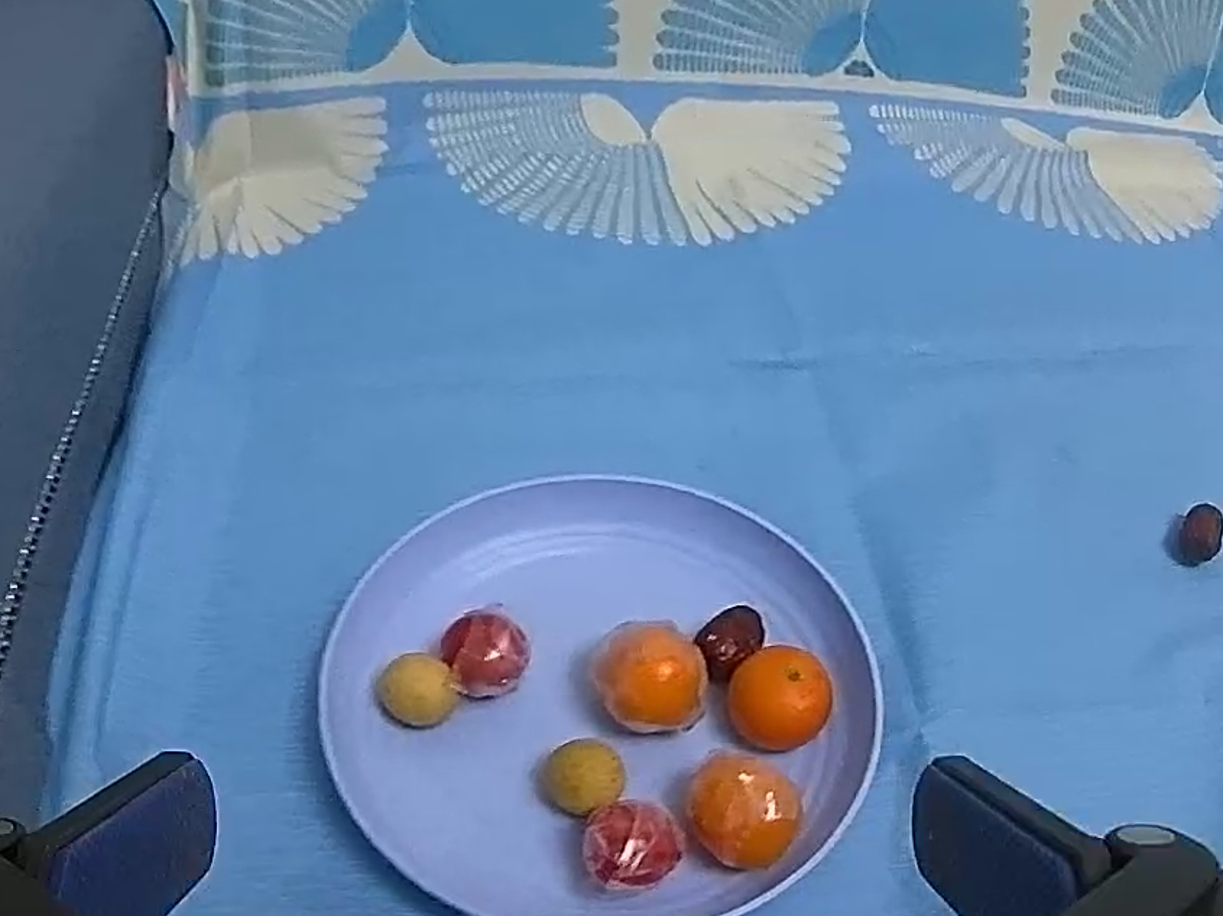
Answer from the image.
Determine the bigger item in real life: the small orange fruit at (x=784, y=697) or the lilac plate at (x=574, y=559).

The lilac plate

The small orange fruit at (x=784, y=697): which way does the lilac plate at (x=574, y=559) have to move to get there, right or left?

Right

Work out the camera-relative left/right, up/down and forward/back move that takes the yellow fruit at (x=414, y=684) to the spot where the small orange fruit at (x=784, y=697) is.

Right: 13.1 cm, down: 0.4 cm and back: 0.8 cm

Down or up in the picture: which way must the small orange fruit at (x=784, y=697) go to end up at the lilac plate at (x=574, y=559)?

Up

